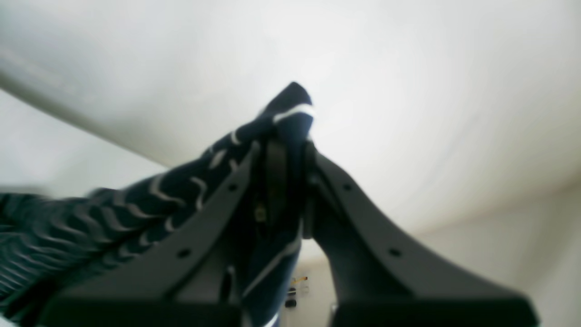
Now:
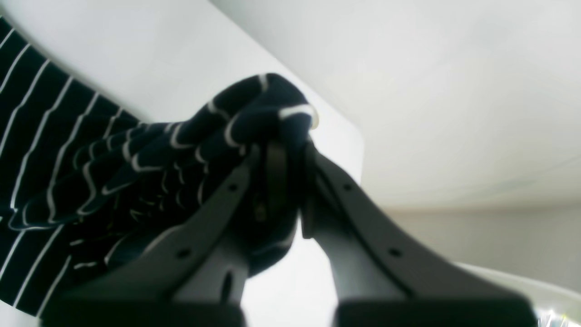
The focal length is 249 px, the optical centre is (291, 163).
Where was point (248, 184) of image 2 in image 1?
on the gripper
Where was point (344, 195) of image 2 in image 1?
on the gripper
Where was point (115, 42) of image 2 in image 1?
out of view
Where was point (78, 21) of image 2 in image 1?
out of view
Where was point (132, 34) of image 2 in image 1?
out of view
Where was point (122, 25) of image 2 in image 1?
out of view
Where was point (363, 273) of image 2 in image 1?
on the gripper
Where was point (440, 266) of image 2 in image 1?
on the gripper
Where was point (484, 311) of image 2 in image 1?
on the gripper
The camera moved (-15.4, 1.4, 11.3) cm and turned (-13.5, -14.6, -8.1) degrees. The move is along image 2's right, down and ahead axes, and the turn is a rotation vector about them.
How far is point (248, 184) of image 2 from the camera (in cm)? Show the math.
In image 1: it moves with the camera, so can't triangulate
Depth by eye ≈ 8.8 cm
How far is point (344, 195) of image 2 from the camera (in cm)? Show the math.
In image 1: it moves with the camera, so can't triangulate
Depth by eye ≈ 8.0 cm
